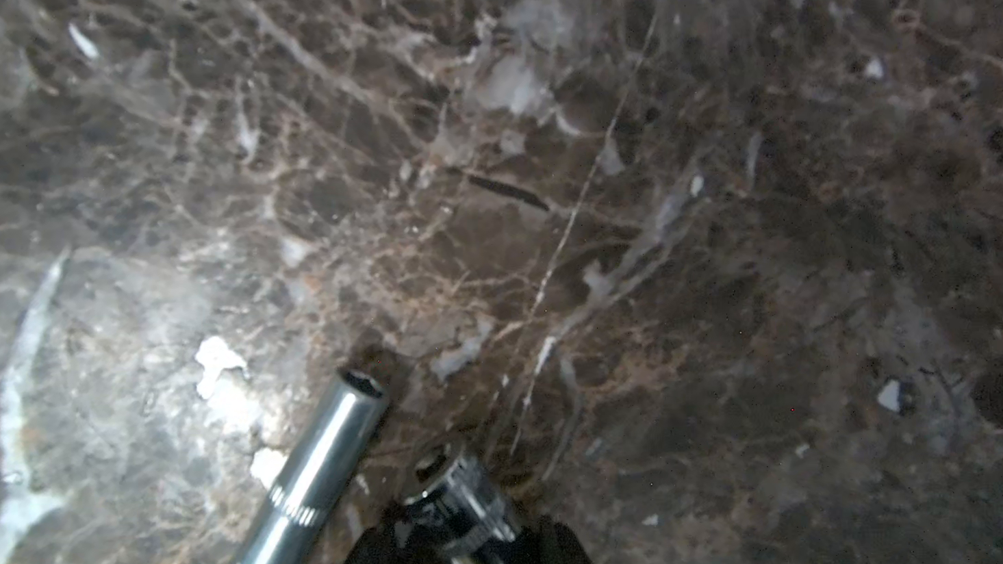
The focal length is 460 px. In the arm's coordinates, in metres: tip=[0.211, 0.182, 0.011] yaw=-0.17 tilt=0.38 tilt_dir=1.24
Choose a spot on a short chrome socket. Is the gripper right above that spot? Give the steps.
Short chrome socket: at (464, 498)
Where the gripper would land: (463, 541)
Error right in the image ≈ 0.000 m
Error up in the image ≈ 0.011 m
Image right, in the arm's axes = (cos(yaw), sin(yaw)) = (cos(-0.17), sin(-0.17)) = (0.986, -0.169)
Image up, in the arm's axes = (-sin(yaw), cos(yaw)) = (0.169, 0.986)
Move = error right × image right + error up × image up = 0.000 × (0.986, -0.169) + 0.011 × (0.169, 0.986) = (0.002, 0.011) m
Target = tip + move = (0.211, 0.182) + (0.002, 0.011) = (0.213, 0.193) m
Length of the move = √(0.002² + 0.011²) = 0.011 m
Lined up (within 0.02 m)? 0.011 < 0.02, so yes
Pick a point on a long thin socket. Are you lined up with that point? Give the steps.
Long thin socket: at (308, 498)
Where the gripper would land: (463, 541)
Error right in the image ≈ -0.029 m
Error up in the image ≈ 0.012 m
Image right, in the arm's axes = (cos(yaw), sin(yaw)) = (cos(-0.17), sin(-0.17)) = (0.986, -0.169)
Image up, in the arm's axes = (-sin(yaw), cos(yaw)) = (0.169, 0.986)
Move = error right × image right + error up × image up = -0.029 × (0.986, -0.169) + 0.012 × (0.169, 0.986) = (-0.027, 0.017) m
Target = tip + move = (0.211, 0.182) + (-0.027, 0.017) = (0.184, 0.199) m
Length of the move = √((-0.027)² + 0.017²) = 0.032 m
Lined up (within 0.02 m)? 0.032 ≥ 0.02, so no
